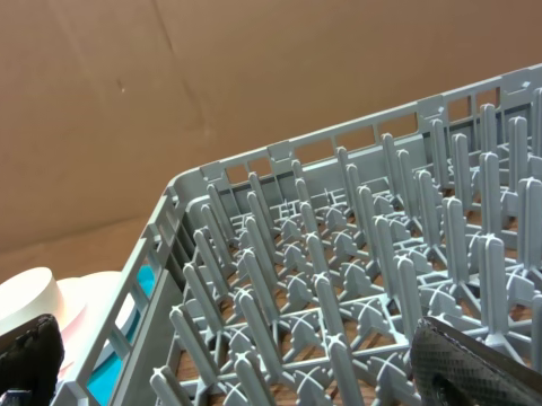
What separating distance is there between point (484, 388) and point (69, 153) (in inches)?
27.11

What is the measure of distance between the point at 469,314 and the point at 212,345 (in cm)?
20.9

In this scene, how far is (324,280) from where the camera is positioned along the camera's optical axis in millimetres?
238

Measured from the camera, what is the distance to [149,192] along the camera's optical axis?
2.139 feet

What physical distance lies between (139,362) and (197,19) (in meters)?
0.452

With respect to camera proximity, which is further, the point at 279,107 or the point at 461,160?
the point at 279,107

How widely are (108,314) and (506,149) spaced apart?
0.456m

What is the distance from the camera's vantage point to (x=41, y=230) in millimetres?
708

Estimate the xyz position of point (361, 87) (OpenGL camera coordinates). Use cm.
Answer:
(13.1, 17.0, -54.9)

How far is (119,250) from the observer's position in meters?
0.579

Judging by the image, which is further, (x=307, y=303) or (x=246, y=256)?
(x=307, y=303)

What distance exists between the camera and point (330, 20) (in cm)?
50.8

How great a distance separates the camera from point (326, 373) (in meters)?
0.269

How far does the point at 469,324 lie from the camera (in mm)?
267

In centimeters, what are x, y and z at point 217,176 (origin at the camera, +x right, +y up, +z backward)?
(-7.3, 3.6, -48.9)

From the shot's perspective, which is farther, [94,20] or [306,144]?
[94,20]

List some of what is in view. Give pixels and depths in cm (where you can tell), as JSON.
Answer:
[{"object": "plate", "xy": [97, 296]}, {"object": "grey dish rack", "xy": [351, 281], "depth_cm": 33.2}, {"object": "cup", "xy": [19, 303], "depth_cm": 32.3}]

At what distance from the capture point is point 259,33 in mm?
519
